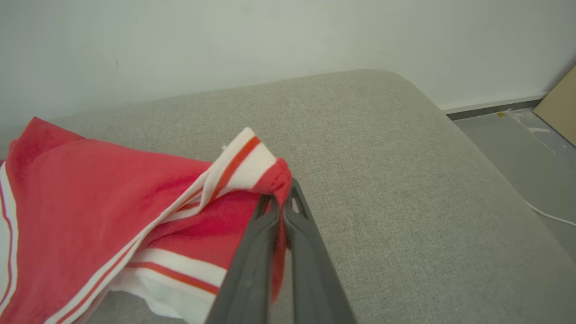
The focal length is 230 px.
How far is the surface at (x=480, y=185) to the surface at (x=446, y=246)?
(A) 0.09 m (B) 0.14 m
Answer: A
What's the distance to the surface at (x=361, y=156) from the camera position?
(A) 0.25 m (B) 0.11 m
Answer: A
At what distance from the camera does the surface at (x=200, y=111) appear?
(A) 3.05 m (B) 0.67 m (C) 0.31 m (D) 1.43 m
Answer: C
The surface at (x=185, y=141) is how far from the camera?
(A) 0.16 m (B) 0.27 m (C) 0.45 m (D) 0.74 m
Answer: B
Compare the surface at (x=446, y=246) with the surface at (x=435, y=92): which one is closer to the camera?
(A) the surface at (x=435, y=92) (B) the surface at (x=446, y=246)
Answer: B
How far into the scene is the surface at (x=480, y=185), counting from the camera?
(A) 0.12 m (B) 0.23 m
Answer: B
what's the real distance the surface at (x=361, y=156) to the surface at (x=314, y=55)
(A) 0.34 m (B) 0.19 m (C) 0.06 m (D) 0.10 m
Answer: A
